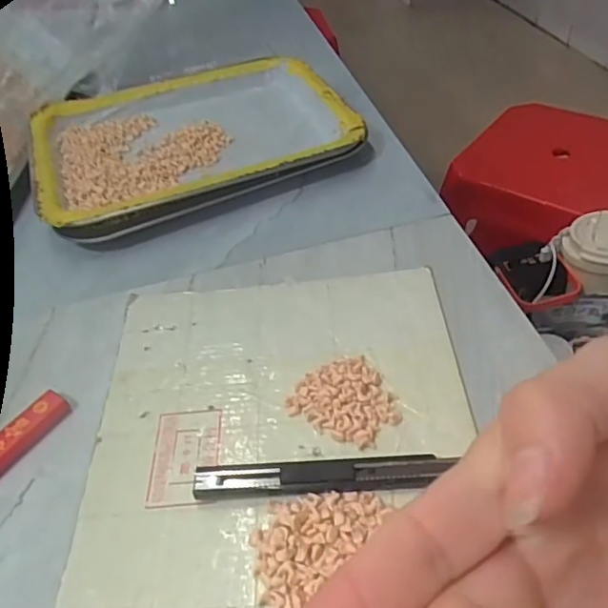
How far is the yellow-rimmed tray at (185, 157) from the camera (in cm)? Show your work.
Edges: (32, 183), (358, 112)
Actual span: about 28.4 cm
Span in the image = sqrt((358 - 32)^2 + (183 - 112)^2) = 334 px
Focal length: about 560 px
Depth = focal length * actual span / span in the image = 560 * 28.4 / 334 = 47.6 cm
